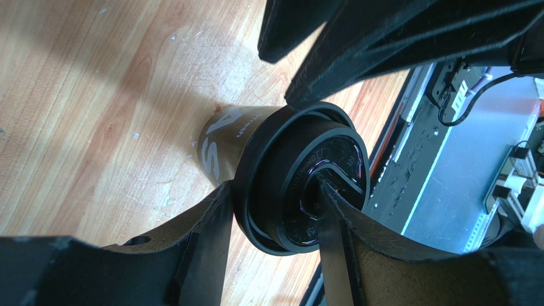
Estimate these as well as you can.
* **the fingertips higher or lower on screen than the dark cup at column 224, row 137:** Lower.
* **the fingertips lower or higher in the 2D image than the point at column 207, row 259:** Higher.
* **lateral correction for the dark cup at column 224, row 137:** Left.
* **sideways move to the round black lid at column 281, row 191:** Right: 0.3 centimetres.
